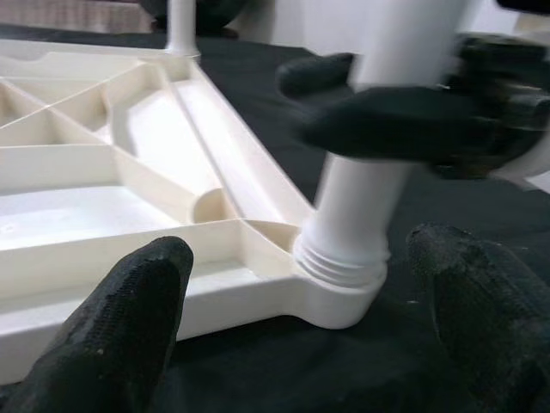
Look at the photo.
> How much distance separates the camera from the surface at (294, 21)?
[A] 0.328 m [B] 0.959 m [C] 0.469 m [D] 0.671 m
B
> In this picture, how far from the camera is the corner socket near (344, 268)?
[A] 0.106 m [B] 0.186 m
B
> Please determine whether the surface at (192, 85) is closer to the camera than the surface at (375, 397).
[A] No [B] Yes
A
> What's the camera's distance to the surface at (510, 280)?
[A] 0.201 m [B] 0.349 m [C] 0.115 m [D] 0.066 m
D
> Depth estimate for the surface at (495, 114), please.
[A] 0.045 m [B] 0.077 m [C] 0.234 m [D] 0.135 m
D
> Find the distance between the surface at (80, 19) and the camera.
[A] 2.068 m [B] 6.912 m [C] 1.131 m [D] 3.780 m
C
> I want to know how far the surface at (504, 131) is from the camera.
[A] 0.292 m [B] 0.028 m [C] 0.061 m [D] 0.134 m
D
